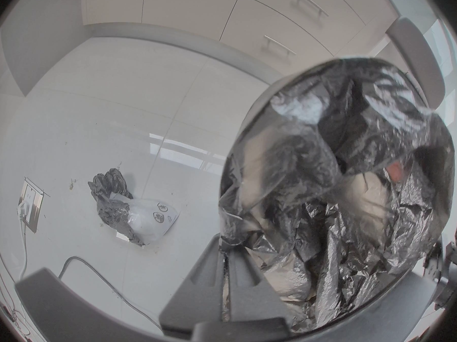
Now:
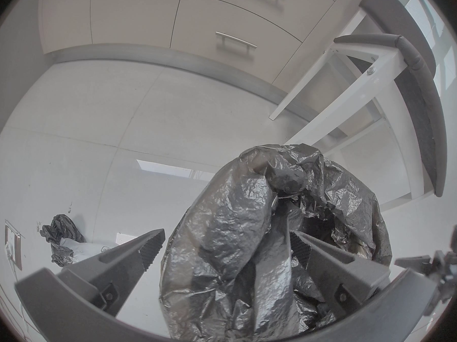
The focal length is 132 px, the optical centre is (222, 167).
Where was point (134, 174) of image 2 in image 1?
[189, 145]
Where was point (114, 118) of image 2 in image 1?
[168, 94]
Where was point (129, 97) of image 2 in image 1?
[180, 79]
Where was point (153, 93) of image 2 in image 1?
[202, 79]
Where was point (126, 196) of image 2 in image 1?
[181, 162]
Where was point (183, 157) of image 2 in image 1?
[231, 137]
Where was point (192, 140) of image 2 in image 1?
[238, 125]
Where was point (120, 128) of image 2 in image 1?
[175, 104]
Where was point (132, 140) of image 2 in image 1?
[187, 116]
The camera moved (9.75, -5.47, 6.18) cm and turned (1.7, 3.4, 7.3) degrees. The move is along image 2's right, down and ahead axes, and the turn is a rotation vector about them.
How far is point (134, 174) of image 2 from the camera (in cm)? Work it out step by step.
In image 1: (189, 145)
Lens distortion: too large to triangulate
Depth ≈ 28.2 cm
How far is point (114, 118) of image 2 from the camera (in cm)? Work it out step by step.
In image 1: (168, 94)
Lens distortion: too large to triangulate
Depth ≈ 31.2 cm
